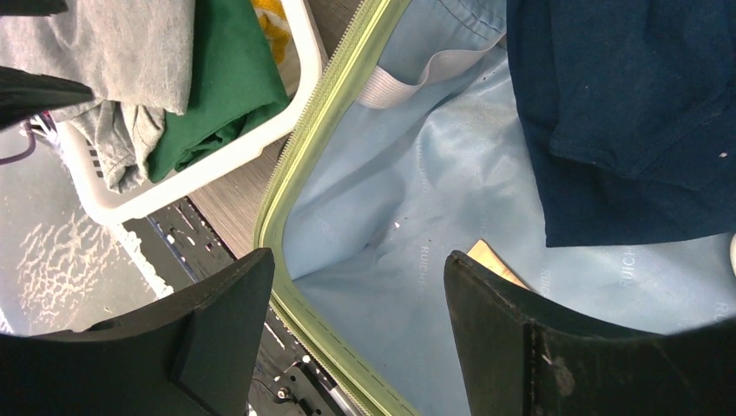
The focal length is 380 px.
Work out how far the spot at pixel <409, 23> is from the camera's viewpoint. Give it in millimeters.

203 millimeters

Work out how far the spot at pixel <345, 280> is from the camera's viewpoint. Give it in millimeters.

270 millimeters

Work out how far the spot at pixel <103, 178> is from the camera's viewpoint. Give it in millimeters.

337 millimeters

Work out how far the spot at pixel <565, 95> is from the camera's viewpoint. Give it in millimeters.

225 millimeters

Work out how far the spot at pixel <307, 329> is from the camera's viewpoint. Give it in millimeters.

222 millimeters

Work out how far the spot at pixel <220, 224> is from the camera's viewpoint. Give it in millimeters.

403 millimeters

